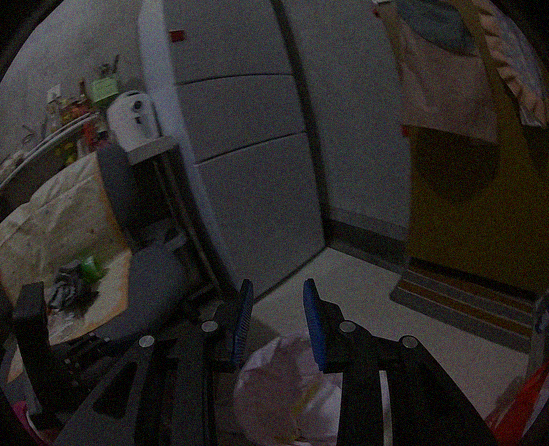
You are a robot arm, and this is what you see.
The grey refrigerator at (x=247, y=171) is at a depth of seventy centimetres.
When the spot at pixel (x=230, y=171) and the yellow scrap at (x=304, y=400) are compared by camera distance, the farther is the spot at pixel (x=230, y=171).
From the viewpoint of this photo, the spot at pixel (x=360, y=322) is sixty-seven centimetres away.
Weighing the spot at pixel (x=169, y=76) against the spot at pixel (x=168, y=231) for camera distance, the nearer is the spot at pixel (x=169, y=76).
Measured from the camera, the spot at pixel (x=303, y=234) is ninety-seven centimetres away.
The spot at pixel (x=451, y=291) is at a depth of sixty-one centimetres.
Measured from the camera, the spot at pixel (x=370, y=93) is sixty-one centimetres away.
